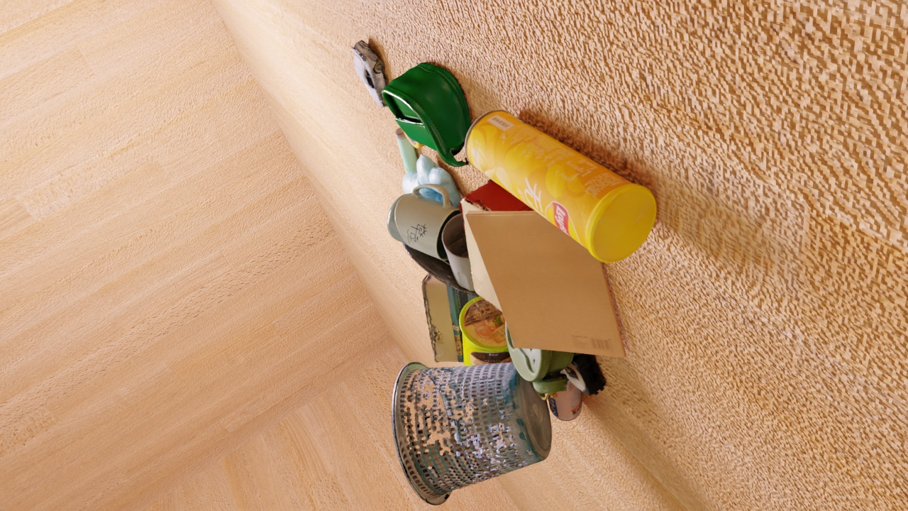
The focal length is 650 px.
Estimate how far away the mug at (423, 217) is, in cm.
102.2
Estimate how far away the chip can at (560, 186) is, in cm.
61.7
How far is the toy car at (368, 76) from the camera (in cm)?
103.9
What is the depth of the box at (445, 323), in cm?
116.1
